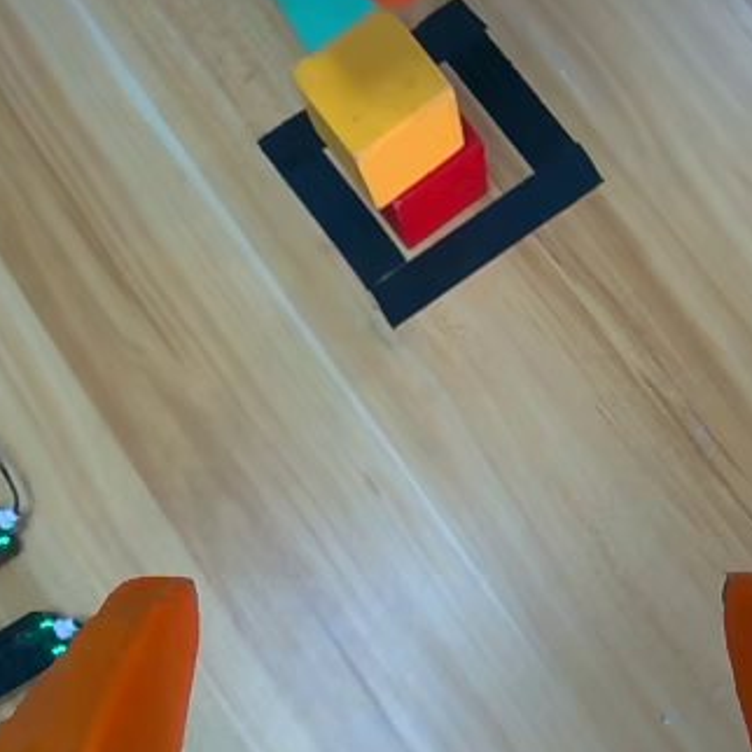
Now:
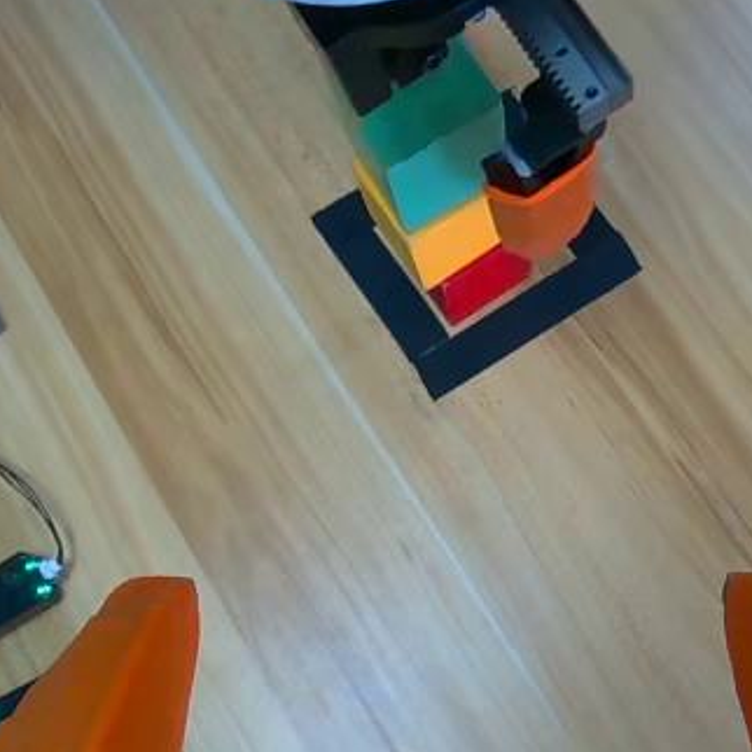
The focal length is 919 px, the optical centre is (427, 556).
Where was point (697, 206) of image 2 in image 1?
[658, 112]
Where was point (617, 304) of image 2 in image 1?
[578, 219]
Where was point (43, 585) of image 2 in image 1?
[0, 536]
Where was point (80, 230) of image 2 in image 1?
[18, 165]
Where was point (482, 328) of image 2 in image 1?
[439, 250]
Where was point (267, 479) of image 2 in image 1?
[225, 417]
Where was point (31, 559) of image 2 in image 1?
out of view
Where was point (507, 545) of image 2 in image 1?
[474, 473]
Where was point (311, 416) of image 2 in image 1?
[267, 350]
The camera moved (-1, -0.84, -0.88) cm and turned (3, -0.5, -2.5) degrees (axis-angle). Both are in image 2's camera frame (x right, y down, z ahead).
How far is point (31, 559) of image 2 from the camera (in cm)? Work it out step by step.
Match in image 1: out of view, so can't triangulate
Depth ≈ 38.3 cm
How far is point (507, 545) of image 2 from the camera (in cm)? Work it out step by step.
Match in image 1: (474, 473)
Lens distortion: small
Corrected for the turn = (474, 473) rotated by (-3, 0.5, 2.5) degrees = (484, 524)
Parallax in x = 484 - 507 = -23 px
Pixels from centre = 484 - 427 = 57 px
Depth = (focal length · move right - pixels from centre · move ahead) / parallax = (919 · (-1) - 57 · (-0.88)) / (-23) = (-919 - (-50.16)) / (-23) = -868.84 / (-23) = 37.8 cm
